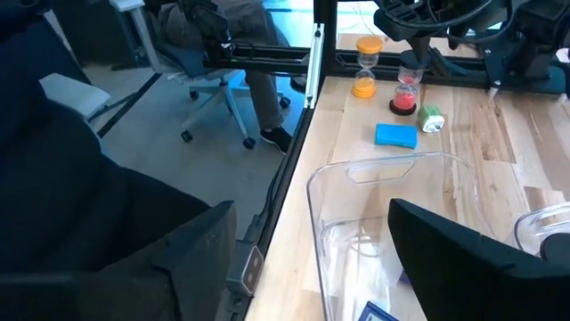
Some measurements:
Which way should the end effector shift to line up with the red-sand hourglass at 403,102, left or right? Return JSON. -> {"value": "right"}
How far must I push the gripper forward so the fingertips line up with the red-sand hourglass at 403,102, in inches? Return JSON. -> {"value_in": 15.9}
